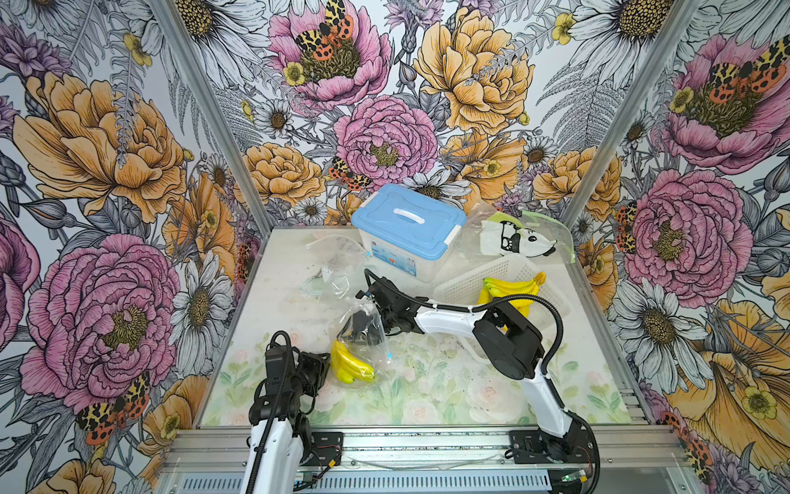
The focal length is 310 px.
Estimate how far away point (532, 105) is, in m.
0.925
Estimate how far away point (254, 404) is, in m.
0.608
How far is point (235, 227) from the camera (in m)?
1.061
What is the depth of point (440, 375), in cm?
87.3
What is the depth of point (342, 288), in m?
0.891
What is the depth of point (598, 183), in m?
1.078
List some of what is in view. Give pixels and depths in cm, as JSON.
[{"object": "panda zip-top bag", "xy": [541, 235], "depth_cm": 105.3}]
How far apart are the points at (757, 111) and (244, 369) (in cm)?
130.2
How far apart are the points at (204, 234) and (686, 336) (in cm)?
127.8
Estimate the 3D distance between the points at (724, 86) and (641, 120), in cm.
22.9
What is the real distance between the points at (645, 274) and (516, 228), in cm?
38.0
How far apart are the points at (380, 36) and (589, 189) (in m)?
0.842
